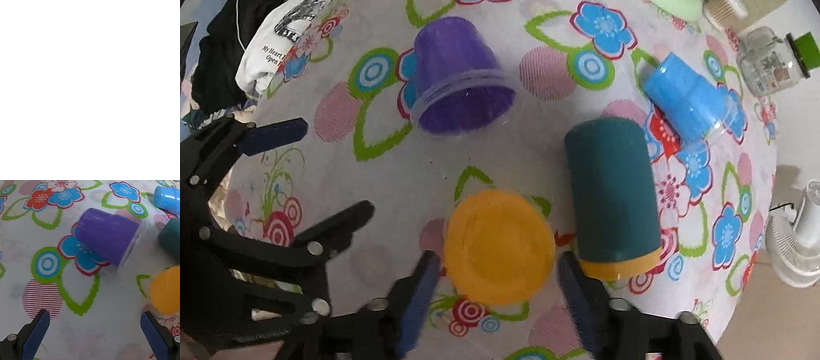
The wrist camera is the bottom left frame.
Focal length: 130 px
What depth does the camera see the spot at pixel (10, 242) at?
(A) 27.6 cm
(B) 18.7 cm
(B)
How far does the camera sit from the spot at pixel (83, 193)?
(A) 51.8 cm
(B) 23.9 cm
(B)
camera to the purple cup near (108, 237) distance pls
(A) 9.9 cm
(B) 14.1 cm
(B)
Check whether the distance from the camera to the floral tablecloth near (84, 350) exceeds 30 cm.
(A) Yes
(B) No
(B)
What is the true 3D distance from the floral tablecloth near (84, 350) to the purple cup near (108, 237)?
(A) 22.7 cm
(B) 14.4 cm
(B)
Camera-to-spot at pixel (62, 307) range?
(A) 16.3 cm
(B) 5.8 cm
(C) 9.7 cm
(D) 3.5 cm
(A)
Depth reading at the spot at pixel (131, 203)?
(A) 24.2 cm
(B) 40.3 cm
(A)
